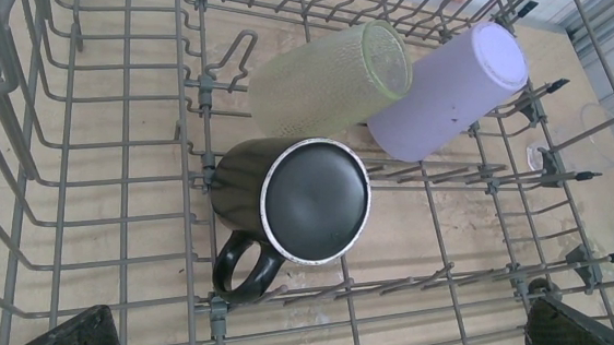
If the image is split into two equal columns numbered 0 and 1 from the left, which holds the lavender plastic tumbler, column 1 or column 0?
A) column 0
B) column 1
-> B
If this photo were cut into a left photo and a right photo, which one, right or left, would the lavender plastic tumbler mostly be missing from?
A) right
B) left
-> B
